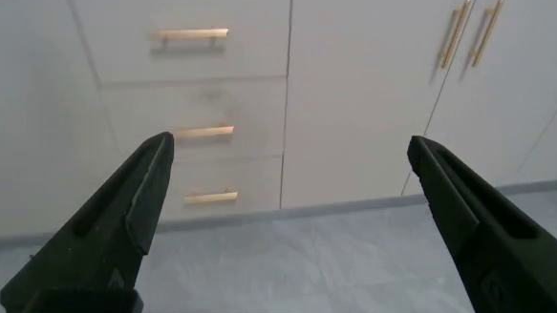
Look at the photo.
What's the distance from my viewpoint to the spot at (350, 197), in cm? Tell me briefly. The estimated depth of the spot at (350, 197) from the camera is 97.1cm.
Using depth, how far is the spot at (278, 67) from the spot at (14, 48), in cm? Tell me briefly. Going straight from the spot at (278, 67) to the spot at (14, 48) covers 48.6cm.
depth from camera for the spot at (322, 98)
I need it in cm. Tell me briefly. The spot at (322, 98) has a depth from the camera of 72.6cm.
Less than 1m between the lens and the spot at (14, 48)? Yes
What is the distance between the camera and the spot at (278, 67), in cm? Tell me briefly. The z-distance from the camera to the spot at (278, 67) is 65.3cm.
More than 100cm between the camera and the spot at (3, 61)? No
